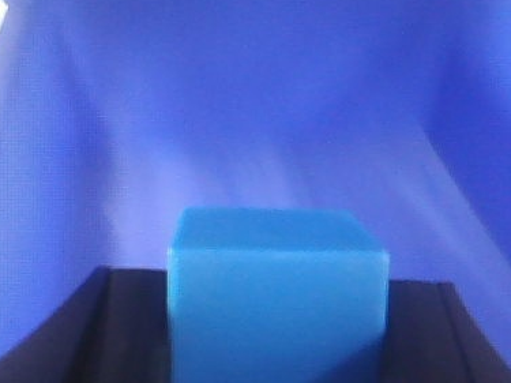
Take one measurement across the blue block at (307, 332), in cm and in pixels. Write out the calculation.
True size ~ 3.1 cm
Edges: (172, 332), (382, 332)
Size in the image = 382 - 172 = 210 px
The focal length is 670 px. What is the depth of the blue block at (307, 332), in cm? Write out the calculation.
Depth = focal length * true size / size in the image = 670 * 3.1 / 210 = 9.9 cm
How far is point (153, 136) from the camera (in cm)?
56.8
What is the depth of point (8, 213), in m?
0.330
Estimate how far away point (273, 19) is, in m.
0.526
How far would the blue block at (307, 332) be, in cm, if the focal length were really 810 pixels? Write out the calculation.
Depth = focal length * true size / size in the image = 810 * 3.1 / 210 = 12.0 cm
